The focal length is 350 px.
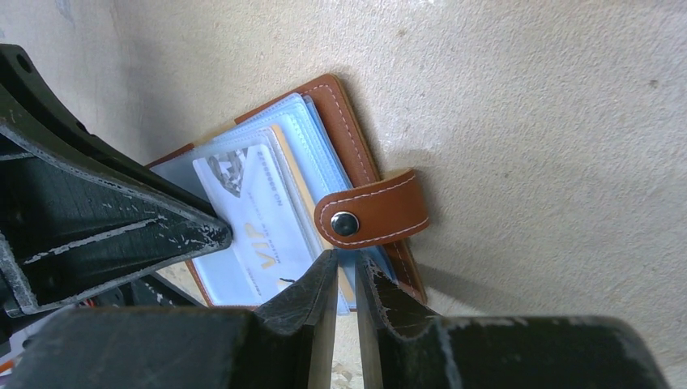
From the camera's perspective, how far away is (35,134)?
0.418ft

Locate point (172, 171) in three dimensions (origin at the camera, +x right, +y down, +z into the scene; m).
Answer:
(-0.099, -0.016, 0.195)

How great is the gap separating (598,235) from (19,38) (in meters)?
0.355

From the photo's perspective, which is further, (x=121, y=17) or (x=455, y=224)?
(x=121, y=17)

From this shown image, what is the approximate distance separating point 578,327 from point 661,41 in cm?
8.8

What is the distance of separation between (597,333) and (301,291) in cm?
7.3

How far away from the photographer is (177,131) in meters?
0.192

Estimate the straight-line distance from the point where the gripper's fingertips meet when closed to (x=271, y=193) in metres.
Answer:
0.043

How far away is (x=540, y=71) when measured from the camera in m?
0.097

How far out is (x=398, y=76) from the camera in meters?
0.118

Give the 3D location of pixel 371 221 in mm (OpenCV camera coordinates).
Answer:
(7, 7, 119)

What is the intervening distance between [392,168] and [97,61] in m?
0.193

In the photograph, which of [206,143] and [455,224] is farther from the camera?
[206,143]

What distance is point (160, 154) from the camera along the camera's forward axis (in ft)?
0.683

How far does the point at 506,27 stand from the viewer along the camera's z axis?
0.319 ft

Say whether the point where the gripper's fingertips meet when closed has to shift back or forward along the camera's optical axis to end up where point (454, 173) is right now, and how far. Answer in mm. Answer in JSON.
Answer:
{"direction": "back", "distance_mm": 27}

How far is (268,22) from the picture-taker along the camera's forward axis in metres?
0.135

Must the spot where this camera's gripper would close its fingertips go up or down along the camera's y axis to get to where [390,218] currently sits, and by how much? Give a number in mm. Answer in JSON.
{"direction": "up", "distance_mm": 20}

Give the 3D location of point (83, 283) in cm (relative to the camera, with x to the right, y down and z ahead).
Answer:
(-11.8, 3.7, 15.3)

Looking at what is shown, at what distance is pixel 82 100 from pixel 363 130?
0.695ft

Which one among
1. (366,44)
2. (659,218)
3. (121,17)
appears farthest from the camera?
(121,17)

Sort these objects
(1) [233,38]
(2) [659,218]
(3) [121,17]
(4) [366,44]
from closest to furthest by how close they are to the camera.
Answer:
(2) [659,218]
(4) [366,44]
(1) [233,38]
(3) [121,17]

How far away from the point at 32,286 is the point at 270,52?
134mm

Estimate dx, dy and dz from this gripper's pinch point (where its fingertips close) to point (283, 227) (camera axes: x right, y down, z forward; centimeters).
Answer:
(-2.8, -1.4, 1.0)

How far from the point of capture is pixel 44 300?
0.144 metres

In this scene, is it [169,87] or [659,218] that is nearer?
[659,218]

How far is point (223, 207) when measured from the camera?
6.81 inches
